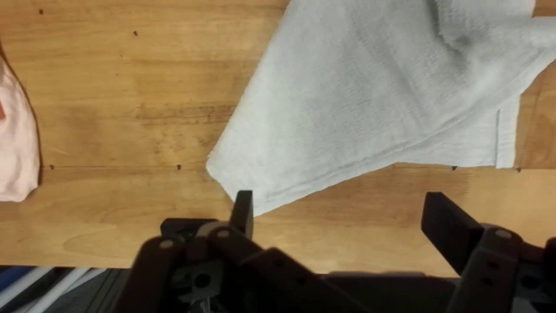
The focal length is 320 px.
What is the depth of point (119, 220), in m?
0.397
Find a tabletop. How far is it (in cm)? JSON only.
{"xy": [108, 204], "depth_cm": 38.9}
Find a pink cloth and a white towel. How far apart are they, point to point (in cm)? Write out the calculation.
Pink cloth: pixel (17, 143), depth ≈ 34.8 cm
White towel: pixel (347, 104), depth ≈ 31.5 cm
Offset across the image ≈ 35.5 cm
Depth offset = 34.8 − 31.5 = 3.3 cm
Distance = √(offset across the image² + depth offset²) = √(35.5² + 3.3²) = 35.7 cm
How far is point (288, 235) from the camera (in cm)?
38.7
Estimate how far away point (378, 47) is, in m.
0.295
